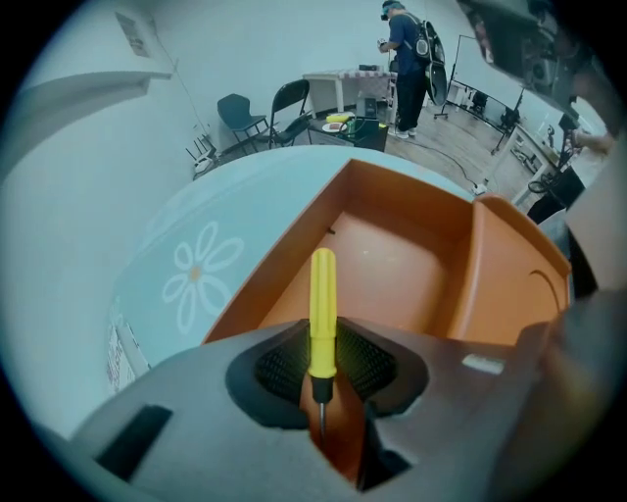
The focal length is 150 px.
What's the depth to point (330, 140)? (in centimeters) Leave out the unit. 79.3
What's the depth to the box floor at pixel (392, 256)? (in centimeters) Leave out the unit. 13.8
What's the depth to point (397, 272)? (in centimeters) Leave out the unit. 13.1
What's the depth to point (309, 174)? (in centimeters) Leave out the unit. 21.3
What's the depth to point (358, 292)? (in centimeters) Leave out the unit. 13.0
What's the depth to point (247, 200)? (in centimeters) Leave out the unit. 20.8
